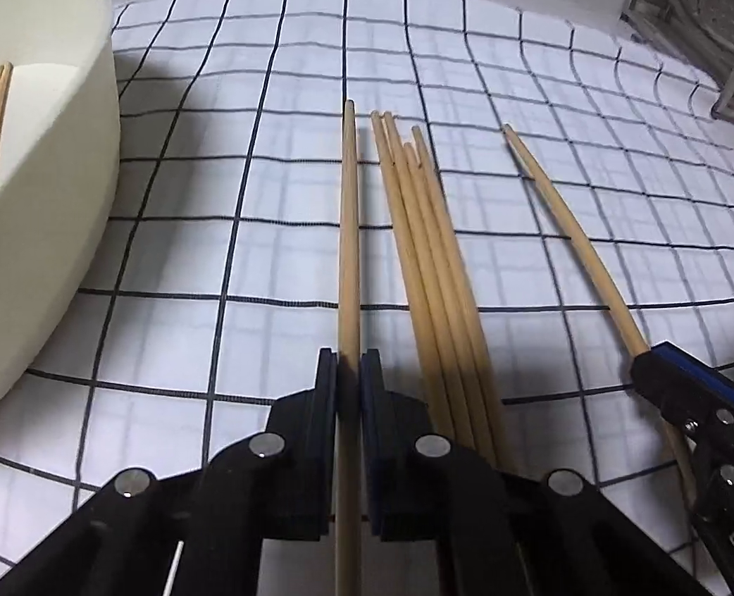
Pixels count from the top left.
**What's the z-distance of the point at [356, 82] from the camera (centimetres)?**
24.2

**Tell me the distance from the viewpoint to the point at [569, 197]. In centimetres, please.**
21.4

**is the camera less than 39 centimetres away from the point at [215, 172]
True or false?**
true

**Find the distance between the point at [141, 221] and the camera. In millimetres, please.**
173

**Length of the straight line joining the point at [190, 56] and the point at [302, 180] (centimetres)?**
14.9

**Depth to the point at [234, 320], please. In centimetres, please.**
15.6

